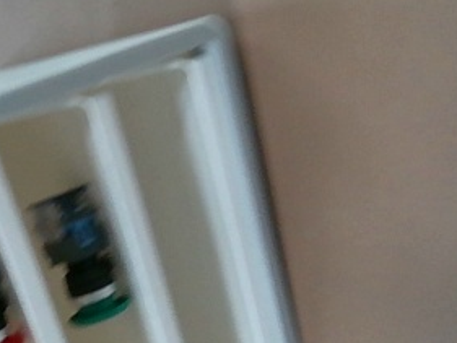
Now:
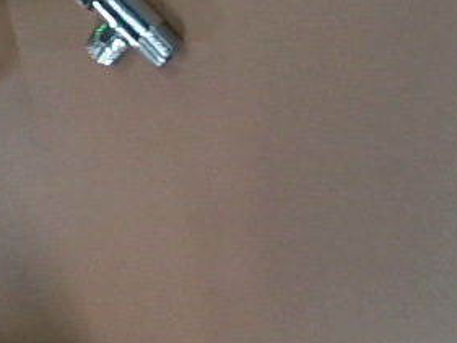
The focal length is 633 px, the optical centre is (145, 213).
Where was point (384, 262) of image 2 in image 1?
out of view
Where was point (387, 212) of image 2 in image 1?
out of view
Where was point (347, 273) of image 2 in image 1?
out of view
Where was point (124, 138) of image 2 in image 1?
out of view
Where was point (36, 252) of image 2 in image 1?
out of view
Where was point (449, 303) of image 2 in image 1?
out of view
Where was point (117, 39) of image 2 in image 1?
out of view
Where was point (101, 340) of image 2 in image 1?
out of view
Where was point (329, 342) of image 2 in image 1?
out of view
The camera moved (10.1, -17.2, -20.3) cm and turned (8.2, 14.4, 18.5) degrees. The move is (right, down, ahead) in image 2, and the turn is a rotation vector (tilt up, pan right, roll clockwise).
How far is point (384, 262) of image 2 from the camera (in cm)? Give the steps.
Same point in image 1: out of view, so can't triangulate
Depth by eye ~ 31.2 cm
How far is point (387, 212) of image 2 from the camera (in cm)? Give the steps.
Same point in image 1: out of view, so can't triangulate
Depth by eye ~ 29.9 cm
